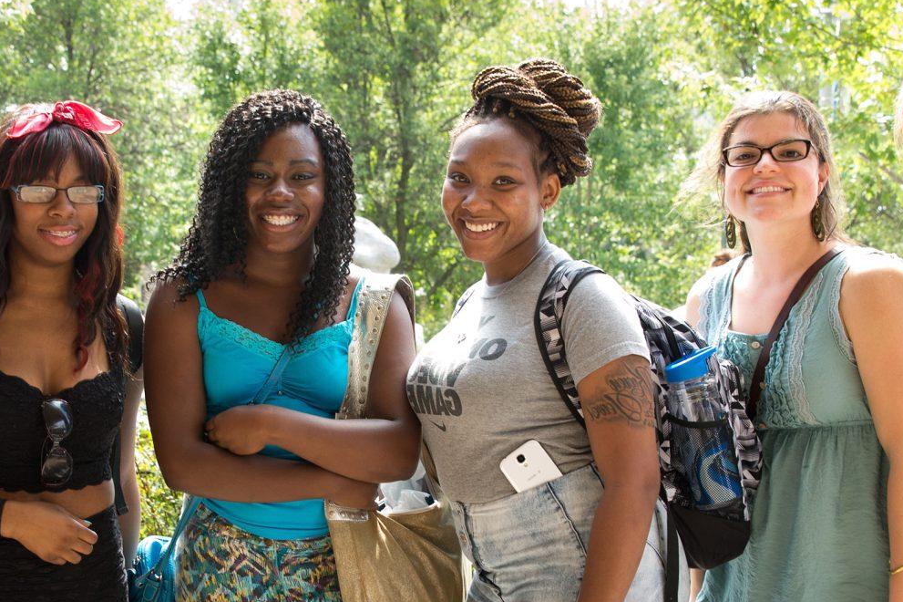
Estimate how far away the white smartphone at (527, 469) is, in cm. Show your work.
Opposite edges: (509, 484), (549, 455)
Real size parallel to the image plane: about 11.0 cm
Size in the image = sqrt((549 - 509)^2 + (484 - 455)^2) = 49 px
Focal length: about 1080 px
Distance = focal length * real size / size in the image = 1080 * 11.0 / 49 = 242.4 cm
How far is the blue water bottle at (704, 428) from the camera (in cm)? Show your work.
Opposite edges: (691, 352), (710, 511)
Real size parallel to the image plane: about 35.6 cm
Size in the image = sqrt((710 - 691)^2 + (511 - 352)^2) = 160 px
Distance = focal length * real size / size in the image = 1080 * 35.6 / 160 = 240.3 cm
